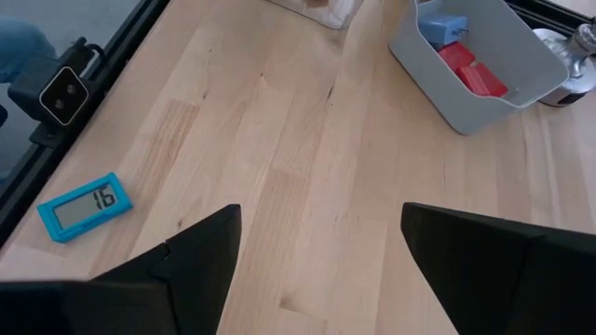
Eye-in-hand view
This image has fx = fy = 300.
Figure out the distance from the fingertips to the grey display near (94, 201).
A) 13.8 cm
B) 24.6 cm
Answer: B
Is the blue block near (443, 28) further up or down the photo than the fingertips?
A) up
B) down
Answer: A
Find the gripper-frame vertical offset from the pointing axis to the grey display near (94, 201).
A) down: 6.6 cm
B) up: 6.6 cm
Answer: A
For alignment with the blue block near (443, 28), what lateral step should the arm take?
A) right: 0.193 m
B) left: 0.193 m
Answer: A
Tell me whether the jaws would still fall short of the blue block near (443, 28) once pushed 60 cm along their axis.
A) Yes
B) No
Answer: B
